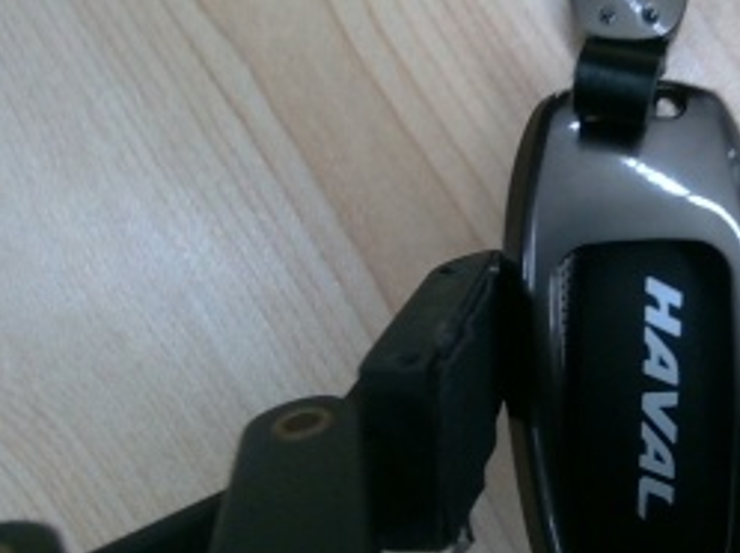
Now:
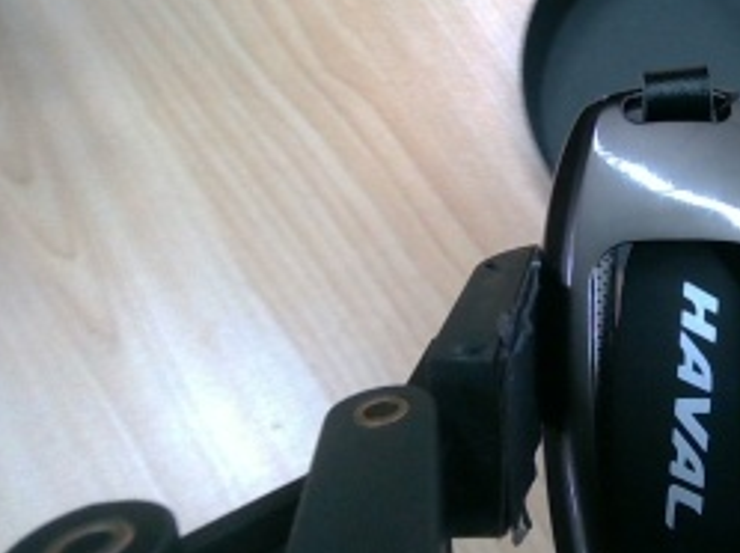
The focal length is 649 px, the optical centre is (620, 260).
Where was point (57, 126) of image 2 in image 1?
out of view
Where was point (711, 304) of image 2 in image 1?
moved
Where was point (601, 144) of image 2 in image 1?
moved
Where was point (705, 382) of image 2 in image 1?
moved
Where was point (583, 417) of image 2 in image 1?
on the gripper
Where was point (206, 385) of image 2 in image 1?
out of view
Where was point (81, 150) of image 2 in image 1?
out of view
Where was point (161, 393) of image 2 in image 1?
out of view
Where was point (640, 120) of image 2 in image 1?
on the gripper
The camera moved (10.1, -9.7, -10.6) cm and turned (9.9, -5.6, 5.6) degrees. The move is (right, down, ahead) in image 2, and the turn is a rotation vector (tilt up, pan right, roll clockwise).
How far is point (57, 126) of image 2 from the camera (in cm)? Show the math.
In image 1: out of view, so can't triangulate
Depth by eye ≈ 26.0 cm
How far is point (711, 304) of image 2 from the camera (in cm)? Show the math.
In image 1: it moved, so can't triangulate
Depth by eye ≈ 8.5 cm
